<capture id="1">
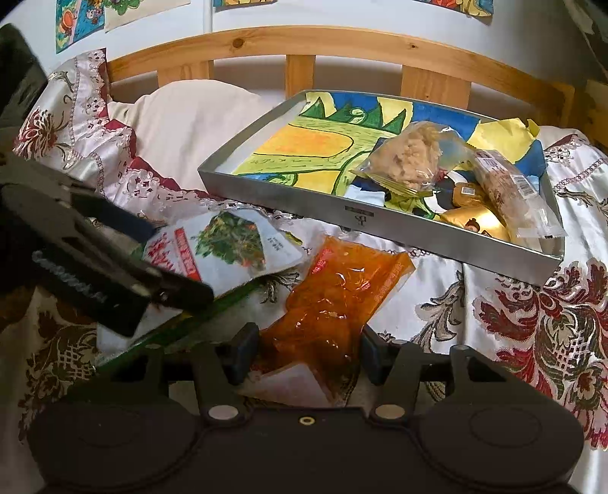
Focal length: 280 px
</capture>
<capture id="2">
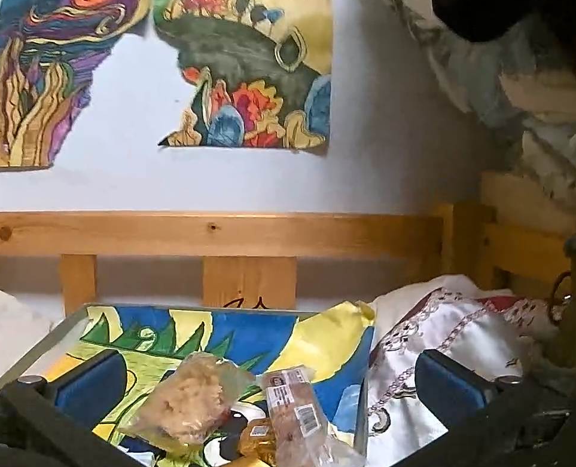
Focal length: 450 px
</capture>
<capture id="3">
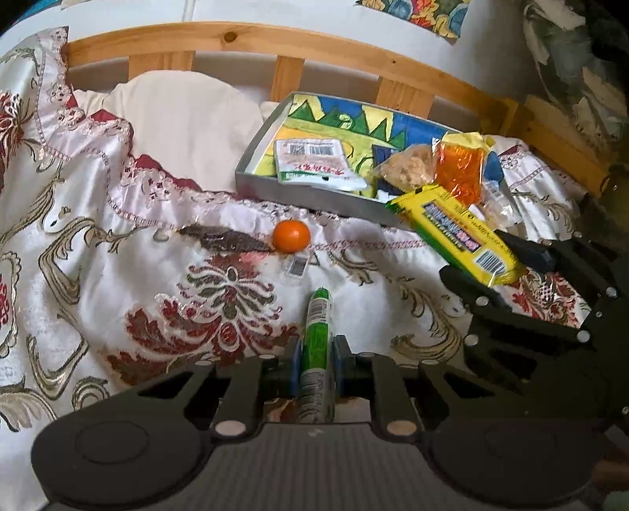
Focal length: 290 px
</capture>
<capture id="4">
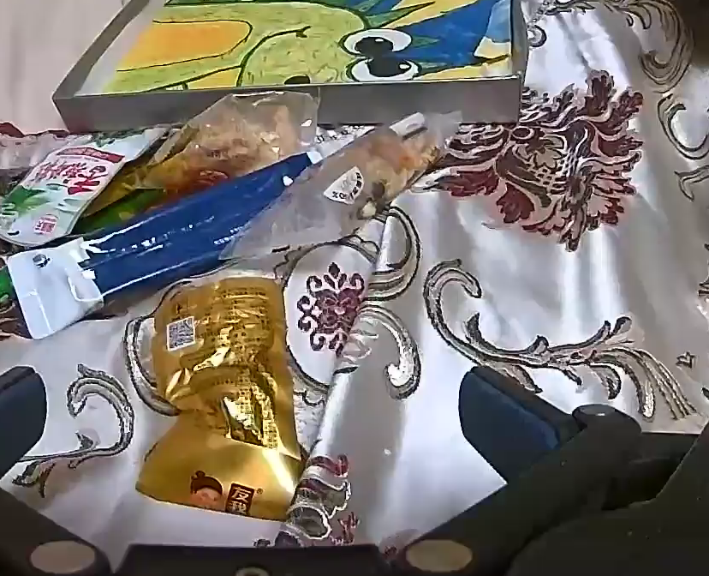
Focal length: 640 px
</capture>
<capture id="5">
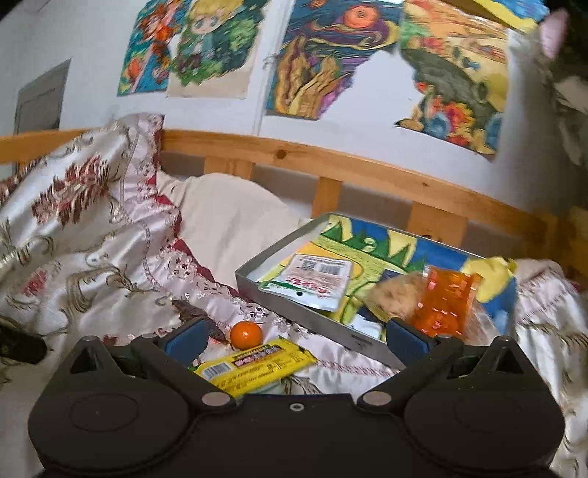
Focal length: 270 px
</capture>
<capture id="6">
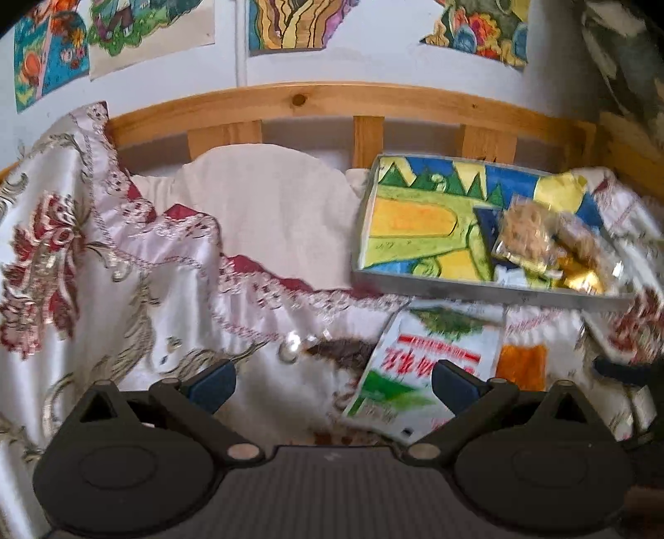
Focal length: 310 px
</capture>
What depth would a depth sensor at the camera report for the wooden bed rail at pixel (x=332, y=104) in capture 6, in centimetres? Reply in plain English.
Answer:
It's about 39.7cm away.
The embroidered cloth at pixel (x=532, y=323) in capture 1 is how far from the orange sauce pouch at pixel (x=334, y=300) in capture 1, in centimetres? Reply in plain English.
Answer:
Just about 13.6cm.
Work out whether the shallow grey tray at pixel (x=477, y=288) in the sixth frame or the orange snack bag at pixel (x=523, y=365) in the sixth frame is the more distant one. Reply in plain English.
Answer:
It would be the shallow grey tray.
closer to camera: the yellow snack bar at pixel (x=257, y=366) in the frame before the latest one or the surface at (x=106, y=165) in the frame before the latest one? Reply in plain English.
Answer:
The yellow snack bar at pixel (x=257, y=366) in the frame before the latest one is closer to the camera.
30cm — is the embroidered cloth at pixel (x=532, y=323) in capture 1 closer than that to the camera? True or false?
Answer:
True.
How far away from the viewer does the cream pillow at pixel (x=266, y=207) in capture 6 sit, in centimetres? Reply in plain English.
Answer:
About 37.3cm.
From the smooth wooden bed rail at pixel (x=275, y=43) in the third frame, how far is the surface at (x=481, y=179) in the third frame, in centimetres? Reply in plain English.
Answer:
Roughly 37.5cm in a straight line.
